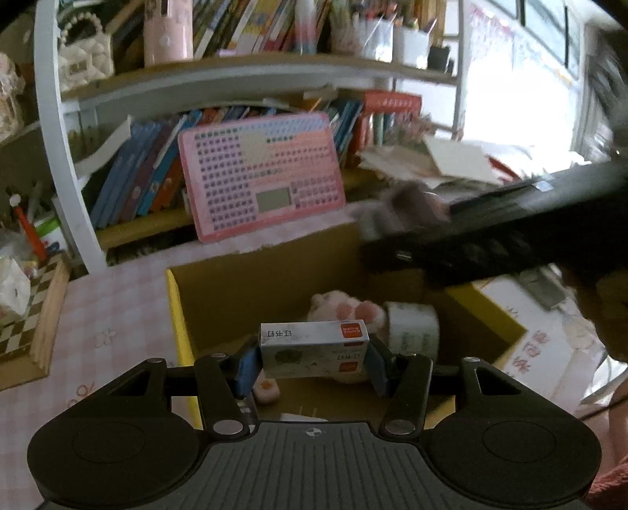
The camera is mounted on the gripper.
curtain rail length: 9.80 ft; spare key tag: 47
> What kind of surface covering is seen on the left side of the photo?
It is a pale pink and white checked tablecloth.
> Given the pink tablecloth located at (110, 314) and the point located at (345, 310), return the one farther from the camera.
pink tablecloth
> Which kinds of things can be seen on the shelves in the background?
The shelves hold books, a pearly white handbag, a pink container and some papers.
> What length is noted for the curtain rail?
The curtain rail is noted as 9.80 ft long.
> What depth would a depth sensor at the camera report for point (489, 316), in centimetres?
21.9
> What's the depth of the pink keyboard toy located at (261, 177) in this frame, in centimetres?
53.5
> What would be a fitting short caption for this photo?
Gripper holding a small box
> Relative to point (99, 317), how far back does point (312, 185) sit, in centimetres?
23.8
